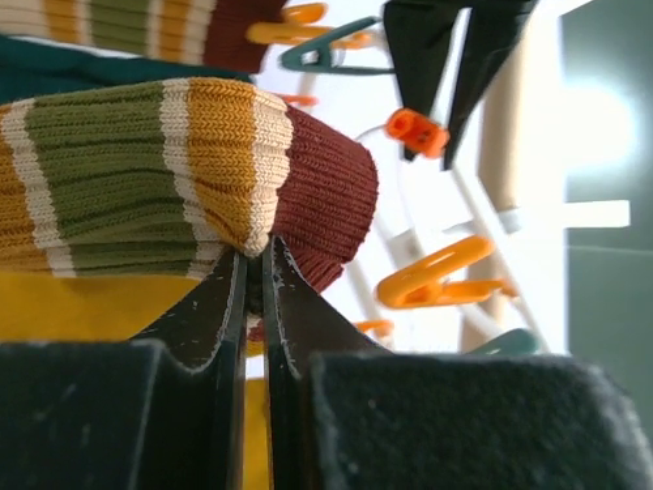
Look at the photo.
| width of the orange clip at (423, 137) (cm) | 1.6 |
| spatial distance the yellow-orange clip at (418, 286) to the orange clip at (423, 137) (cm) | 7.0 |
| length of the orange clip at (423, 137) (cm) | 2.8 |
